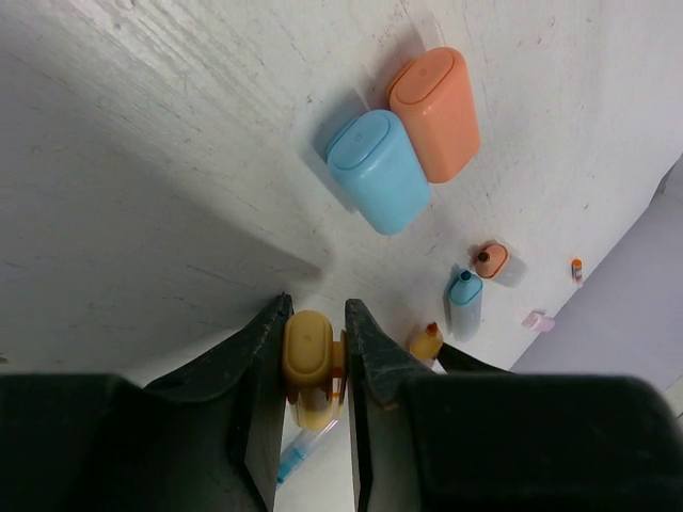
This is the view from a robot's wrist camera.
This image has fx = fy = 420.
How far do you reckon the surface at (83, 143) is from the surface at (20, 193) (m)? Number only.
0.014

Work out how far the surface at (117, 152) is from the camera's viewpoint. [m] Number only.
0.082

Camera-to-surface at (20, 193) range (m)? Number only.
0.075

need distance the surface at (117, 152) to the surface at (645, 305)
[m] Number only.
0.841

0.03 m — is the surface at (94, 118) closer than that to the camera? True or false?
False.

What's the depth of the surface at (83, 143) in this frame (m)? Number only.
0.077

